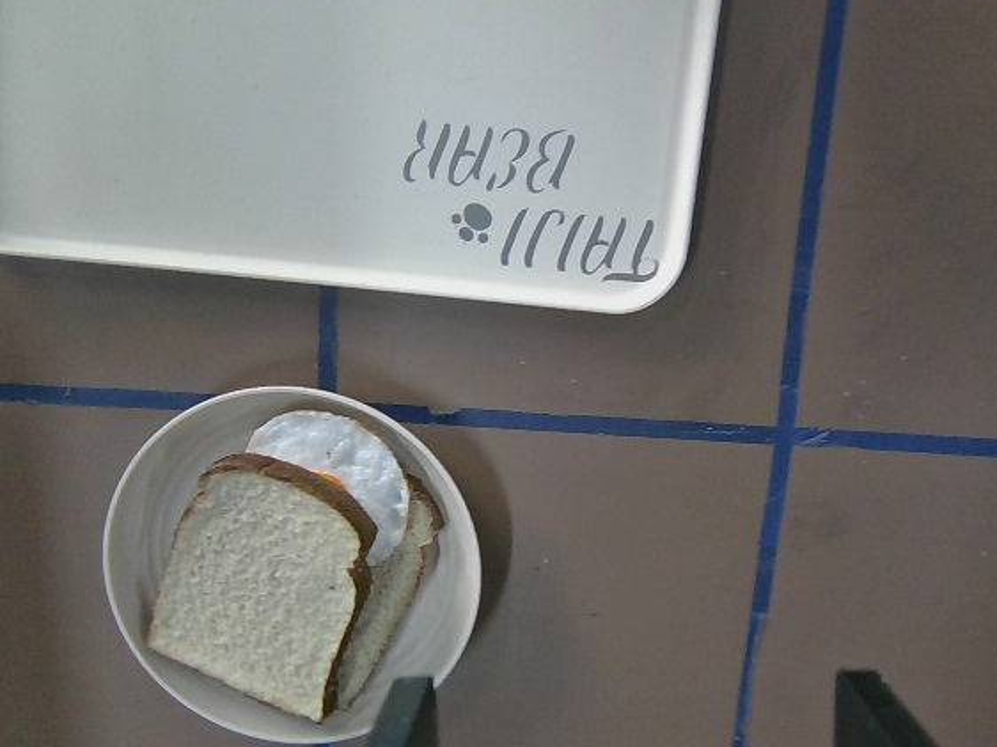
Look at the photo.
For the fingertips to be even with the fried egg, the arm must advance 26 centimetres.
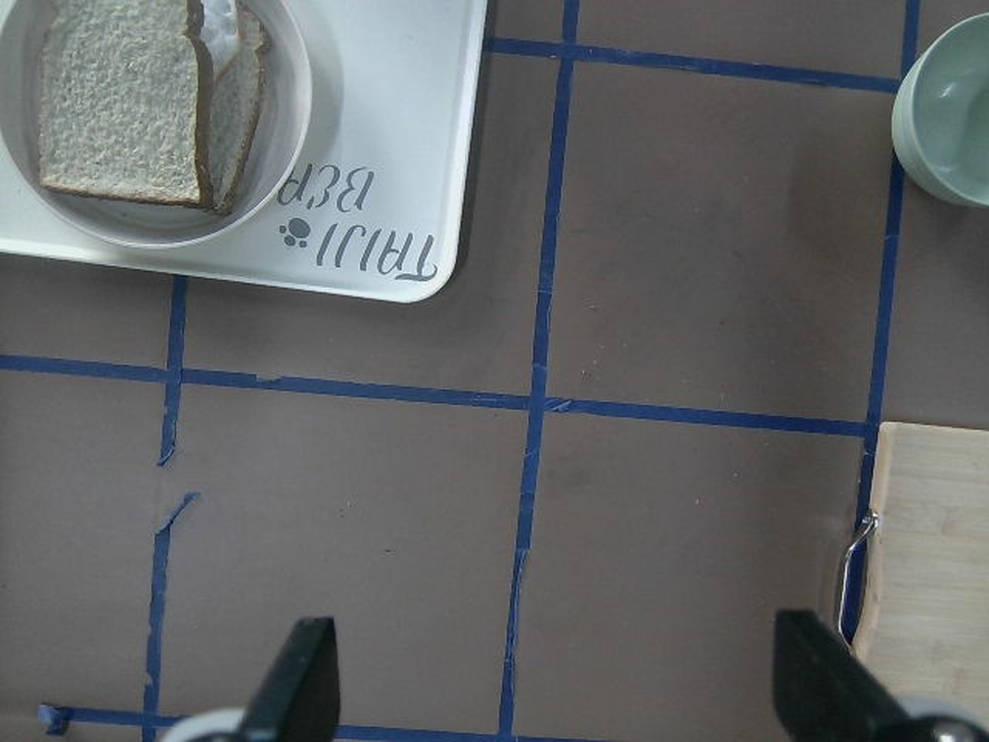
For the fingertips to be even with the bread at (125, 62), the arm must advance 30 centimetres.
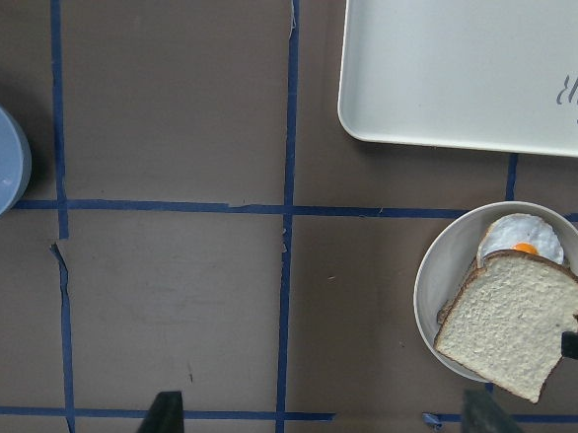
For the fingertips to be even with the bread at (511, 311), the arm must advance 31 centimetres.
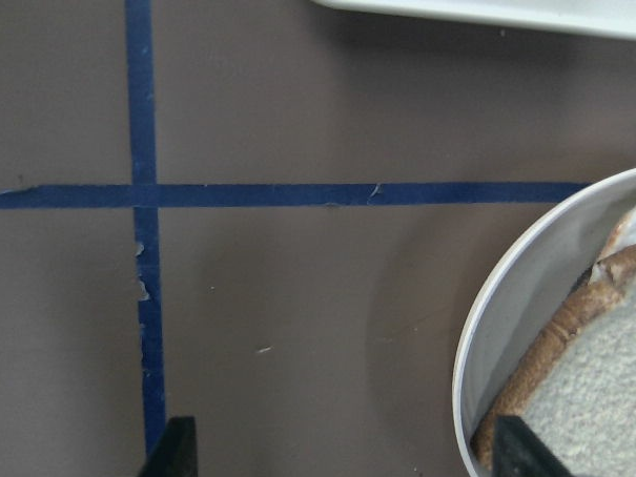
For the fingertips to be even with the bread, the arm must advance 7 centimetres.
